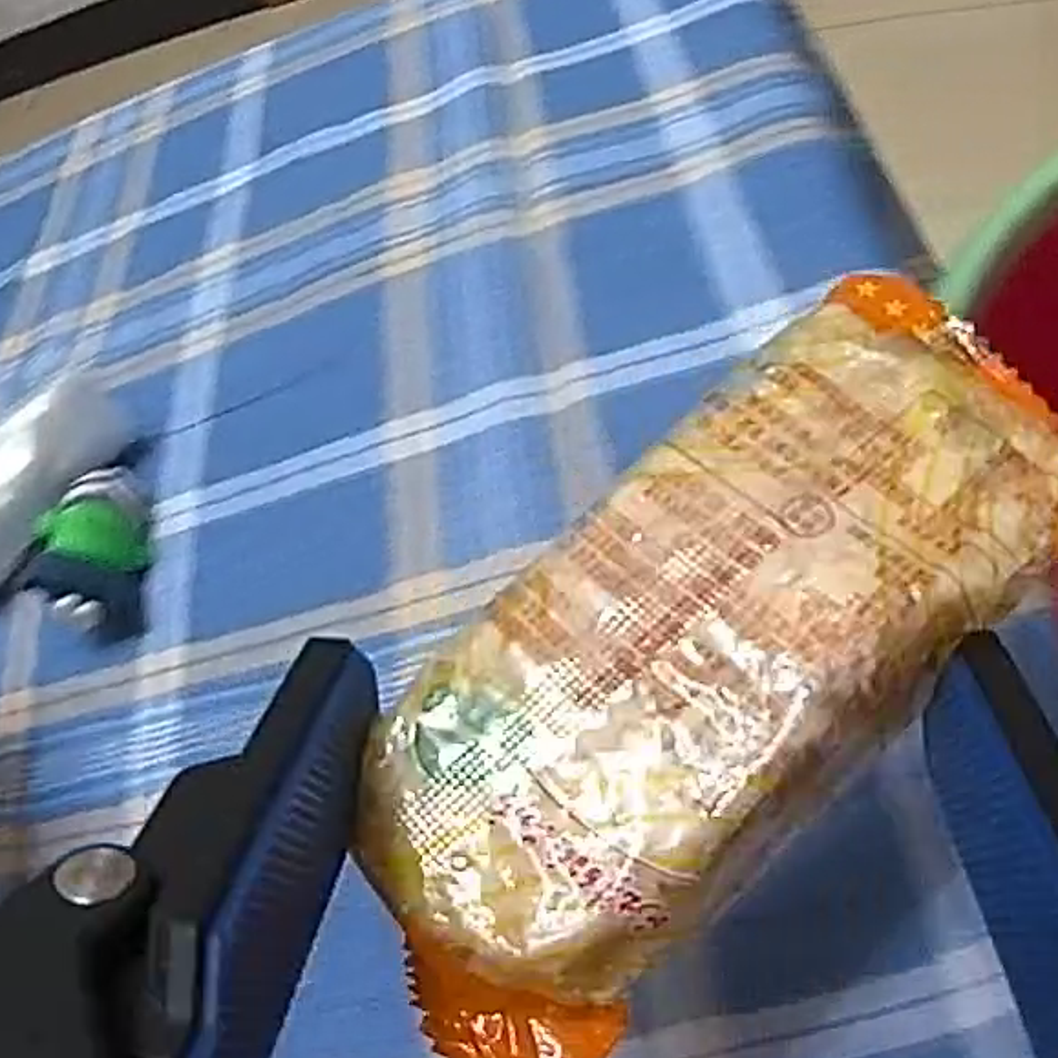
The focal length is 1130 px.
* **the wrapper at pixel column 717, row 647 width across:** 3.8 cm
